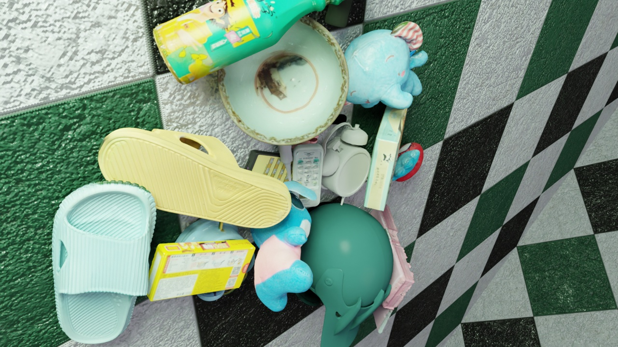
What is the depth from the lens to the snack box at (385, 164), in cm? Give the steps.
Edges: (394, 108), (373, 209)
Actual span parallel to the image plane ≈ 19.0 cm
Apparent span = √((394 − 373)² + (209 − 108)²) = 103 px
Focal length ≈ 440 px
Distance from the camera = focal length × actual span ÷ apparent span = 440 × 19.0 ÷ 103 = 81.2 cm
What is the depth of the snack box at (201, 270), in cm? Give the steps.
Edges: (149, 272), (248, 267)
Actual span parallel to the image plane ≈ 14.0 cm
Apparent span = √((248 − 149)² + (272 − 267)²) = 99 px
Distance from the camera = focal length × actual span ÷ apparent span = 440 × 14.0 ÷ 99 = 62.2 cm
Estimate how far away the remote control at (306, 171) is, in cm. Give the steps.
Edges: (310, 143), (305, 207)
Actual span parallel to the image plane ≈ 11.0 cm
Apparent span = √((310 − 305)² + (207 − 143)²) = 64 px
Distance from the camera = focal length × actual span ÷ apparent span = 440 × 11.0 ÷ 64 = 75.6 cm
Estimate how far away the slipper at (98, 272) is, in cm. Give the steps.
Edges: (104, 181), (104, 342)
Actual span parallel to the image plane ≈ 19.9 cm
Apparent span = 342 − 181 = 161 px
Distance from the camera = focal length × actual span ÷ apparent span = 440 × 19.9 ÷ 161 = 54.4 cm
